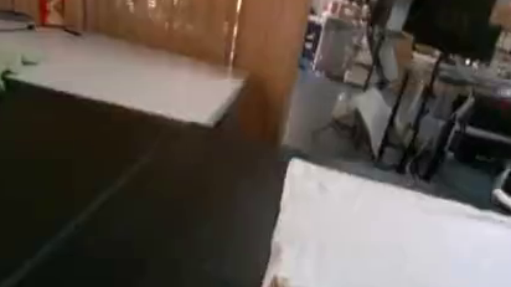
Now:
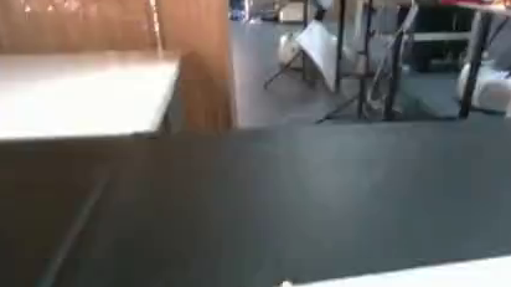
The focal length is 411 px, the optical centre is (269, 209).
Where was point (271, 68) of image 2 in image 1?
[322, 119]
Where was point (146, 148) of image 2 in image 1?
[200, 138]
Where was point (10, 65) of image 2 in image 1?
[100, 44]
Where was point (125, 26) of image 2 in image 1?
[207, 40]
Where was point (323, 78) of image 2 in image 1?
[369, 141]
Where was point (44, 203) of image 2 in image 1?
[103, 151]
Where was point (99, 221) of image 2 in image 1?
[145, 178]
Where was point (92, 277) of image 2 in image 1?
[128, 214]
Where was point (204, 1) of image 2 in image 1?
[282, 37]
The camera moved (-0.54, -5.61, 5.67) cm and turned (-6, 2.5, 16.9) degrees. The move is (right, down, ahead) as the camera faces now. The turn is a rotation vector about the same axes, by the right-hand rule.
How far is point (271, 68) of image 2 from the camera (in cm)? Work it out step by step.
Same point in image 1: (322, 119)
Lens distortion: small
Corrected for the turn = (322, 119) rotated by (6, -2.5, -16.9) degrees = (270, 64)
Disparity in y = 64 - 68 = -4 px, too small to triangulate
Depth ~ 400.2 cm
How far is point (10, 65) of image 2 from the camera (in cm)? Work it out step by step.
Same point in image 1: (100, 44)
Lens distortion: small
Corrected for the turn = (100, 44) rotated by (6, -2.5, -16.9) degrees = (21, 52)
Disparity in y = 52 - 65 = -13 px
Pixels from centre = 52 - 209 = -157 px
Depth = (focal length * move down - pixels from centre * move ahead) / disparity = (411 * (-5.61) - (-157) * 5.67) / (-13) = (-2305.71 - (-890.19)) / (-13) = -1415.52 / (-13) = 108.9 cm
